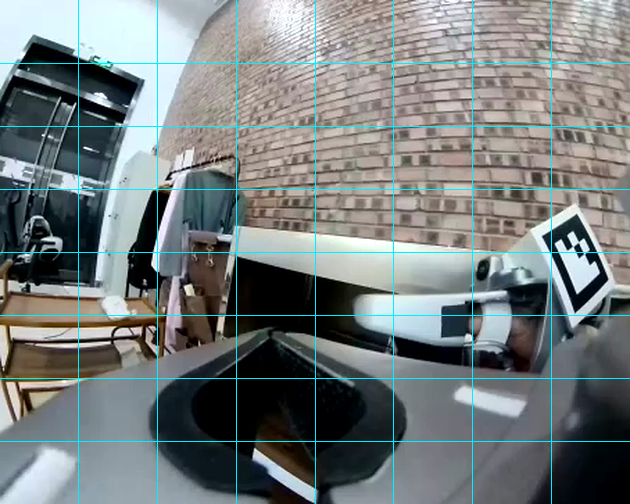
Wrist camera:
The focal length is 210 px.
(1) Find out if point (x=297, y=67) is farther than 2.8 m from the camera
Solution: No
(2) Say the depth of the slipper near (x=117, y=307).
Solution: 0.618 m
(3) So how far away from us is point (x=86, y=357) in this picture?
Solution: 0.535 m
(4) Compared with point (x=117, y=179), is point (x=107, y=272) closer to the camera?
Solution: Yes
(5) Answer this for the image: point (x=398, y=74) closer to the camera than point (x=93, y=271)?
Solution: Yes
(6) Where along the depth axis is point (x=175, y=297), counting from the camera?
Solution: 0.955 m
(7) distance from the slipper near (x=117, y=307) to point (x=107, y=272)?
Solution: 1.920 m
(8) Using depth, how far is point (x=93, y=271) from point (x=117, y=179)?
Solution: 1.402 m
